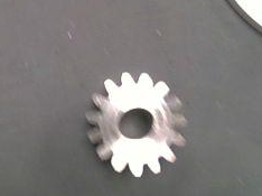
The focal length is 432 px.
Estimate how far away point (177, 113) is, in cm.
19.7
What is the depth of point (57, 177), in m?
0.201
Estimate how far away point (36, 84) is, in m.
0.205
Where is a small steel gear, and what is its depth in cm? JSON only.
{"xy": [136, 123], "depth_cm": 19.7}
